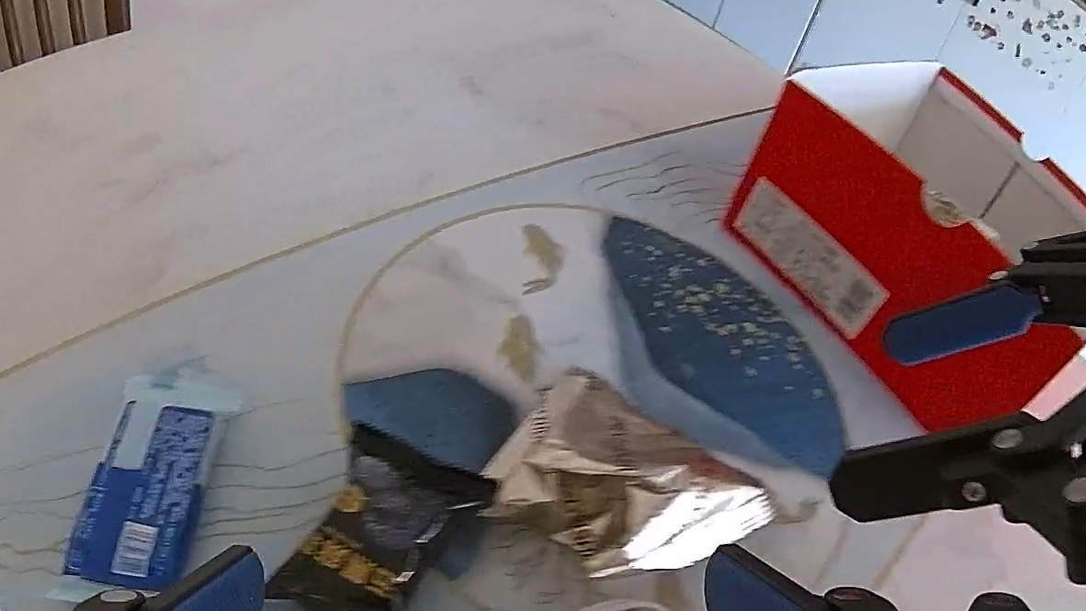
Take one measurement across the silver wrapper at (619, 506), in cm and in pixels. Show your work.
Real size ≈ 6.0 cm
Edge pixels: (582, 563), (670, 431)
Apparent size = √((670 - 582)² + (563 - 431)²) = 159 px
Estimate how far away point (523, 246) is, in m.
0.35
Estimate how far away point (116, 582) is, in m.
0.20
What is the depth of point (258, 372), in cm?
27.9
